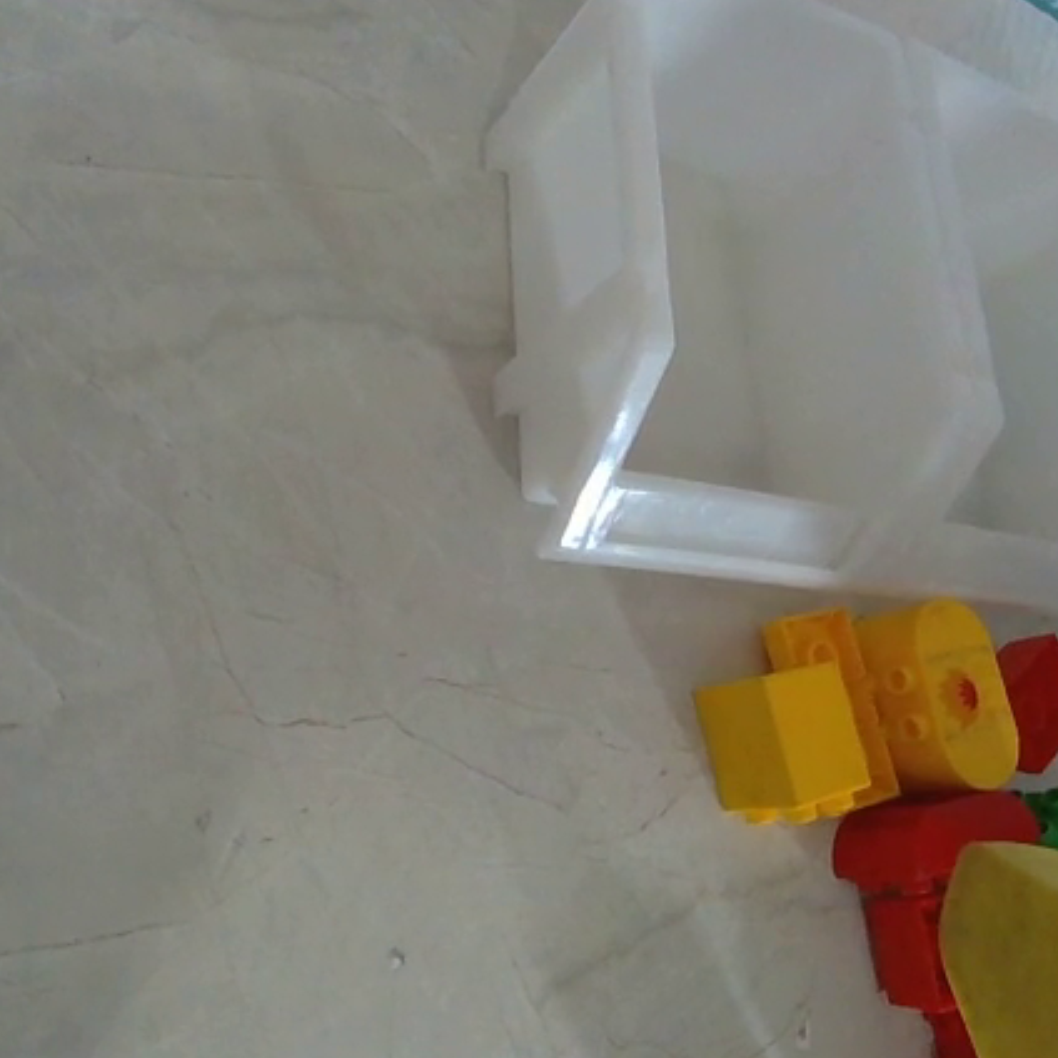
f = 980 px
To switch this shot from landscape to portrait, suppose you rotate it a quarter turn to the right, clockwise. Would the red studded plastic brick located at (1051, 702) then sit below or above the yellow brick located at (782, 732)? Below
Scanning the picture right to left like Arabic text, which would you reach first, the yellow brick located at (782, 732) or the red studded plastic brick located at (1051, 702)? The red studded plastic brick
